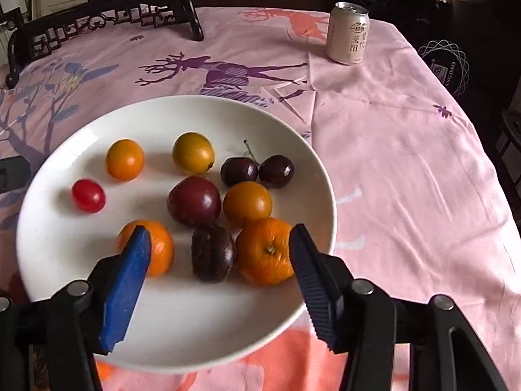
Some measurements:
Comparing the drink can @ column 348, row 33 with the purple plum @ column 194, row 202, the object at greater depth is the drink can.
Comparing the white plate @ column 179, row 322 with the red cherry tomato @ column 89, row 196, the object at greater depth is the red cherry tomato.
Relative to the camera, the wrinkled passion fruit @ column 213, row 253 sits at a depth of 17.1 cm.
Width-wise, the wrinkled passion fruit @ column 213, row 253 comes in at 2.8 cm.
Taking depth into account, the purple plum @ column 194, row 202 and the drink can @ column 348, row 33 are 34.5 cm apart.
